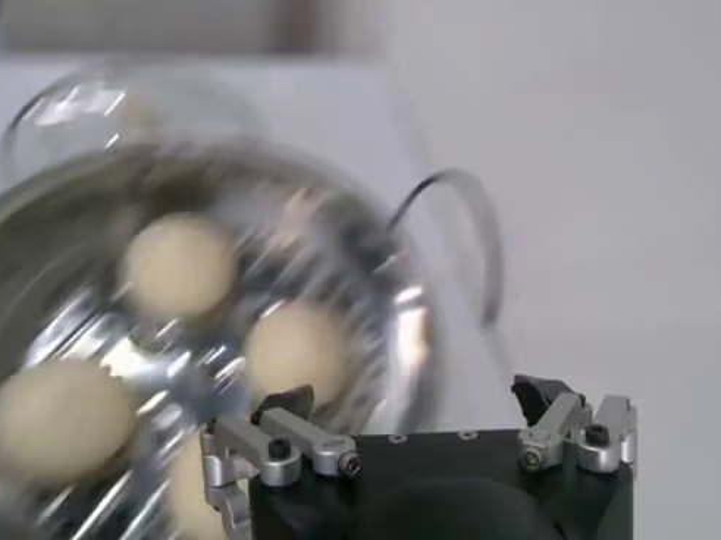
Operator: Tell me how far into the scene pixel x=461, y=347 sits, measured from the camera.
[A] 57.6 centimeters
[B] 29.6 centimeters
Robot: A
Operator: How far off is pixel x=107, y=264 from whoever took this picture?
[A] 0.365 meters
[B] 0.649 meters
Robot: A
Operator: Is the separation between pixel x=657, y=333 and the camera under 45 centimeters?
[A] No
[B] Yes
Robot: B
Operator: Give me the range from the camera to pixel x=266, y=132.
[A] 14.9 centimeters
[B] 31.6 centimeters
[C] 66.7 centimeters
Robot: C
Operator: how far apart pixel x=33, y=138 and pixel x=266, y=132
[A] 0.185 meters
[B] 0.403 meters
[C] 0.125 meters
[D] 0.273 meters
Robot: D
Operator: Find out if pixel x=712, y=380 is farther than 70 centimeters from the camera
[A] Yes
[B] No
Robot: B
